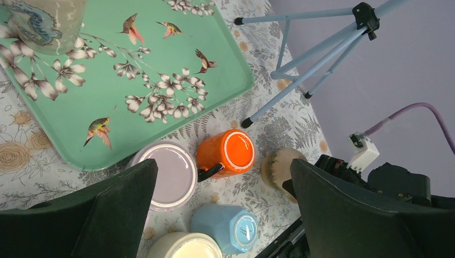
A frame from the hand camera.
In top-left-origin pixel coordinates, is the y of the light blue mug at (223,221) minus the y of the mug handle negative or positive?
positive
In the camera image, does the mug handle fail to be on the gripper's right?
yes
In a NumPy image array indexed as img[row, col] with row 0 at the top, is the row index of the light blue mug larger than that of the mug handle?
yes
